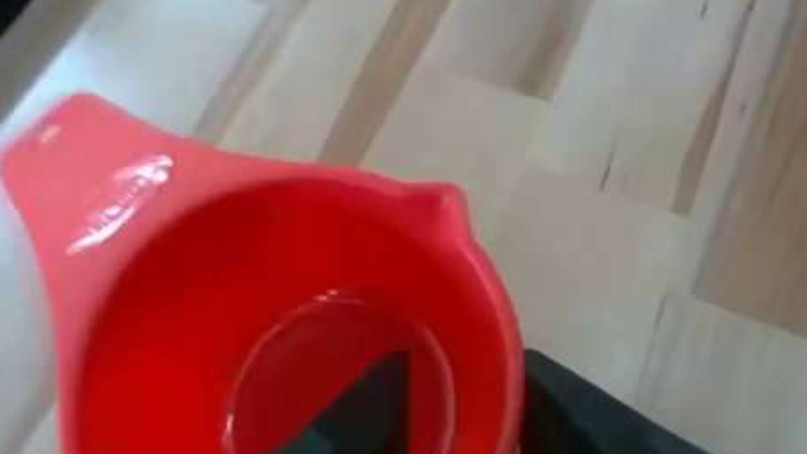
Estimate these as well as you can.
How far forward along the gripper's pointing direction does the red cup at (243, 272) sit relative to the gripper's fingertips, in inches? 0.5
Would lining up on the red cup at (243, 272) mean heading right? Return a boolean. false
